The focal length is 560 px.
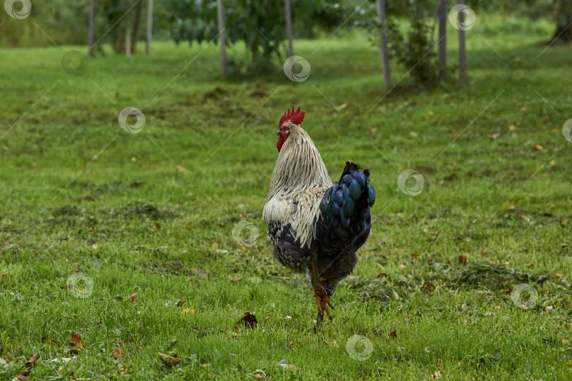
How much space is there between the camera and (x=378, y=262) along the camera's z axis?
7587 millimetres

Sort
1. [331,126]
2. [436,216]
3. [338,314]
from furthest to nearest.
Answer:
[331,126]
[436,216]
[338,314]

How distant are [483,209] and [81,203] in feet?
22.7

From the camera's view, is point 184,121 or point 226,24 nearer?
point 184,121

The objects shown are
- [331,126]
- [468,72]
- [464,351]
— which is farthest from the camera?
[468,72]

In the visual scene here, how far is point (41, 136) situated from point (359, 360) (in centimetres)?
1188

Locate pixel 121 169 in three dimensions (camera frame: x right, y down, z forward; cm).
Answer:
(-360, -47, 1232)

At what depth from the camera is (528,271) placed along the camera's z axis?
693 cm

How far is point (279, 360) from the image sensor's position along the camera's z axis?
4786mm

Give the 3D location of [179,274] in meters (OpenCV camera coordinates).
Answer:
(-1.29, 1.03, 6.86)

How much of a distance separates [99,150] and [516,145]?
9.87 meters

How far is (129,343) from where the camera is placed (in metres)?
5.02

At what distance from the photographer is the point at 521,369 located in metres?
4.55

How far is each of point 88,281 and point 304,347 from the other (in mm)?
2735

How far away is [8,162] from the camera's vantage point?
12375 millimetres

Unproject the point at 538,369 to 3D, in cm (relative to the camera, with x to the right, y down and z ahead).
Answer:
(202, 143, 450)

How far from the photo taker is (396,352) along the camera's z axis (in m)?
4.93

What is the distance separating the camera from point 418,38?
659 inches

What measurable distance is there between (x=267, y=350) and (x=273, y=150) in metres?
8.94

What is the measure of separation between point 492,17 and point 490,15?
4.02 feet

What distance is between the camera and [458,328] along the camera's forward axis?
531 centimetres

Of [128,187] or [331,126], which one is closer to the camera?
[128,187]

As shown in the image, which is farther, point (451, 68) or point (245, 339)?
point (451, 68)
